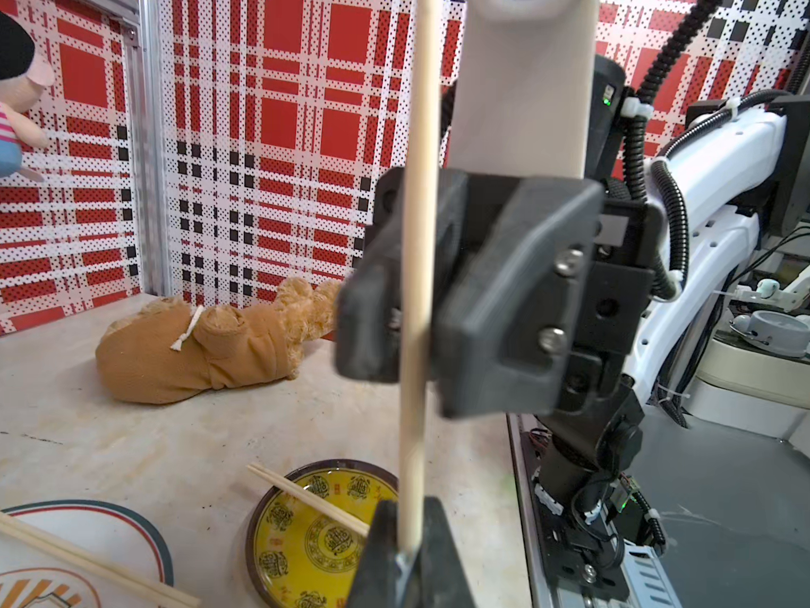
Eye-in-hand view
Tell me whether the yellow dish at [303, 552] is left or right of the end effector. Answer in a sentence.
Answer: For alignment with the yellow dish at [303, 552], the direction of travel is left.
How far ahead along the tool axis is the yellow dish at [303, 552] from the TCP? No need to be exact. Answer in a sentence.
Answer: Looking down the gripper's axis, the fingertips are behind the yellow dish at [303, 552] by 12 centimeters.
